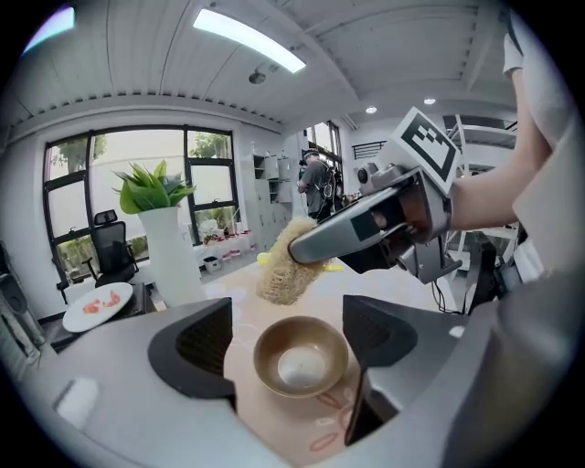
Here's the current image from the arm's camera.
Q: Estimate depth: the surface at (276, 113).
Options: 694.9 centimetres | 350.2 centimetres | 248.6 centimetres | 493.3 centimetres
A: 248.6 centimetres
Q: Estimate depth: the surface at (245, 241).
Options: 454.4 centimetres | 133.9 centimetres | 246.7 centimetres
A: 246.7 centimetres
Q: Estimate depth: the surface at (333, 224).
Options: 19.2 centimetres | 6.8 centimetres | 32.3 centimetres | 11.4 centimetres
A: 11.4 centimetres
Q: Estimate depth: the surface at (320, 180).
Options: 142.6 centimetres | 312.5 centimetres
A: 142.6 centimetres
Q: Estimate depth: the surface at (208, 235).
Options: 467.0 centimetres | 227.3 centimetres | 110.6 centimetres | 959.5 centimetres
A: 227.3 centimetres
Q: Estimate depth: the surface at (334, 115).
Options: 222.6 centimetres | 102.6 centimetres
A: 222.6 centimetres
